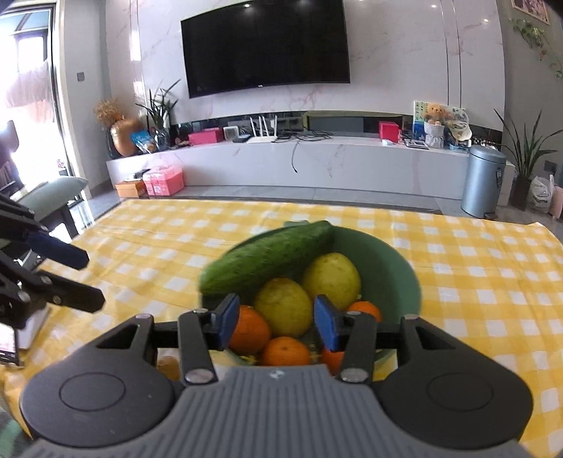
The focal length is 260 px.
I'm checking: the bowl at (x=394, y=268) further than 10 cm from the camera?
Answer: Yes.
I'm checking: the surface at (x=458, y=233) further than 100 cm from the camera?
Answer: No.
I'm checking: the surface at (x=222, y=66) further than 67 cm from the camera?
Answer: Yes.
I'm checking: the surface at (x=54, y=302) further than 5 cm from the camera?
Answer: Yes.
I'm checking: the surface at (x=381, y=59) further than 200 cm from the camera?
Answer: No.
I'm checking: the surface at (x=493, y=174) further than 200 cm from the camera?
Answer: No.
